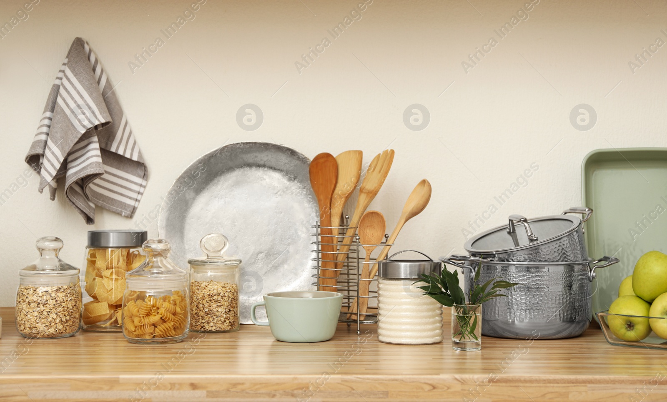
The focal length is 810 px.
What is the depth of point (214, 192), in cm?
150.7
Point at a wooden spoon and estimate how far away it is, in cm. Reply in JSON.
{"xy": [324, 202], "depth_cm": 143.7}
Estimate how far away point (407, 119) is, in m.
1.555
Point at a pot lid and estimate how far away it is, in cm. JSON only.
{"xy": [525, 232], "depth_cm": 135.9}
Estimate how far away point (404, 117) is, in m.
1.555
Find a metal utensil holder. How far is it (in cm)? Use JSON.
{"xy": [348, 273], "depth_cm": 143.4}
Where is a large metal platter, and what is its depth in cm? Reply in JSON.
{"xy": [247, 216], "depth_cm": 150.5}
